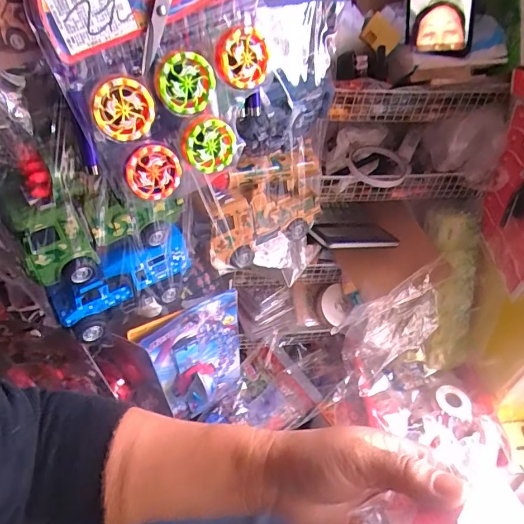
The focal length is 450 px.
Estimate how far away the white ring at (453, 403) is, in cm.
70.4
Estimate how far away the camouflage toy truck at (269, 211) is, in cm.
50.9
